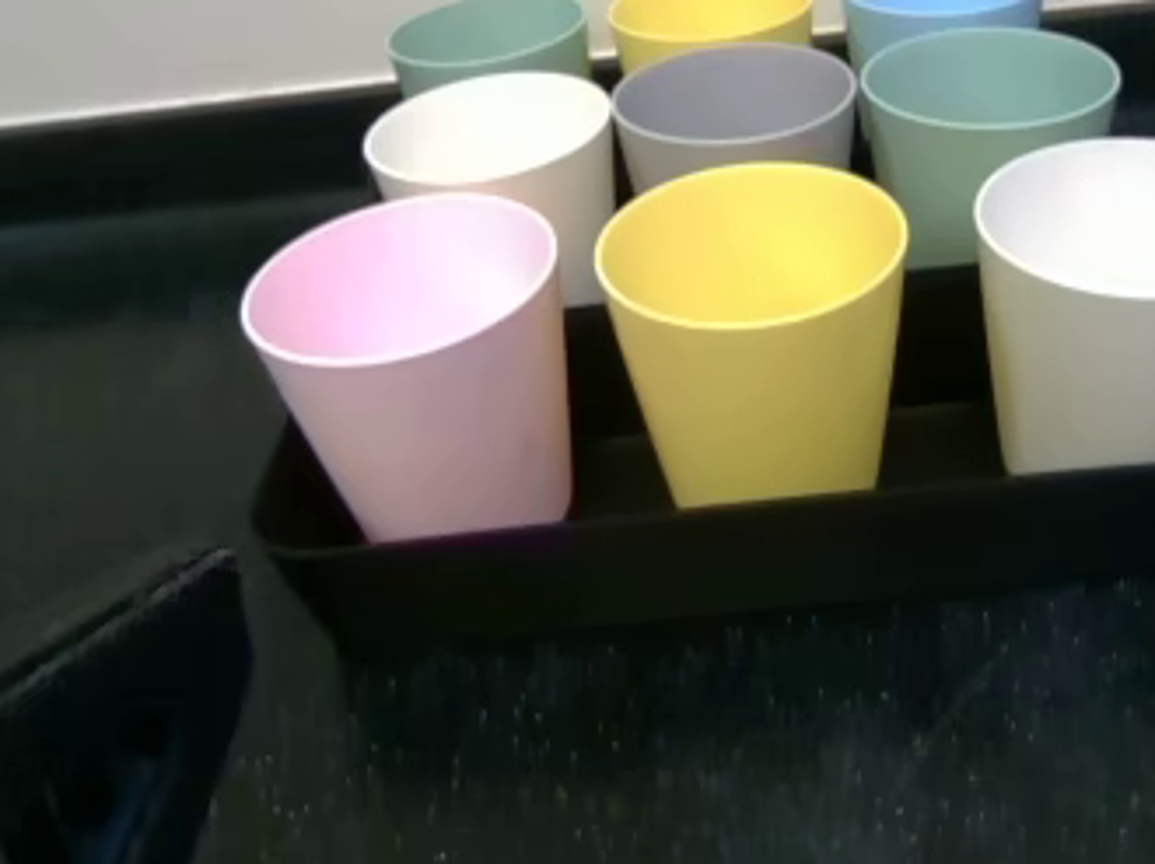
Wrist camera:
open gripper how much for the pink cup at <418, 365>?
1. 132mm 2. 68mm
2.
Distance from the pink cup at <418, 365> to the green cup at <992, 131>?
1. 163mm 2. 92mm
1.
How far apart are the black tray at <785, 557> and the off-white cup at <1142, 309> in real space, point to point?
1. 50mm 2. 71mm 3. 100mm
3.
